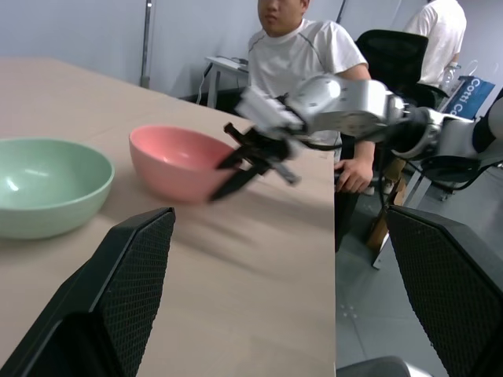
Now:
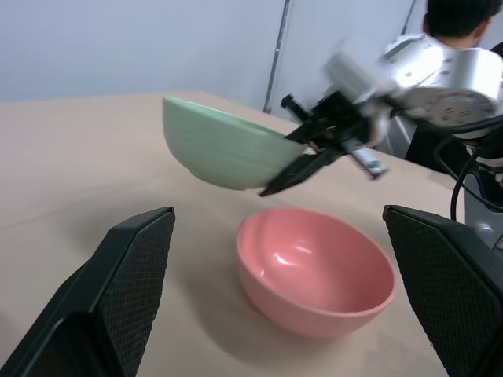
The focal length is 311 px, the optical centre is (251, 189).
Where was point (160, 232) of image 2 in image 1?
on the gripper
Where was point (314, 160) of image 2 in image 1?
moved
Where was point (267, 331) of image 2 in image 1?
hidden
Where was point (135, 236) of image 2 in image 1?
on the gripper
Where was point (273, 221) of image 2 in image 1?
hidden
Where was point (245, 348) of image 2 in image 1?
out of view
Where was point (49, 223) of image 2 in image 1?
out of view
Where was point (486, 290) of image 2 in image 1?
on the gripper
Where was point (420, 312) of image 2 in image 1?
on the gripper
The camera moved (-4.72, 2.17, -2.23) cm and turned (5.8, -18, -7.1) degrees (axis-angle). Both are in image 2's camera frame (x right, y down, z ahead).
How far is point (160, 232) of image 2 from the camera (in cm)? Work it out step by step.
In image 1: it moves with the camera, so can't triangulate
Depth by eye: about 8.9 cm
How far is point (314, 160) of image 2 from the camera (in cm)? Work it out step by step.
In image 1: it moved, so can't triangulate
Depth by eye: about 25.8 cm
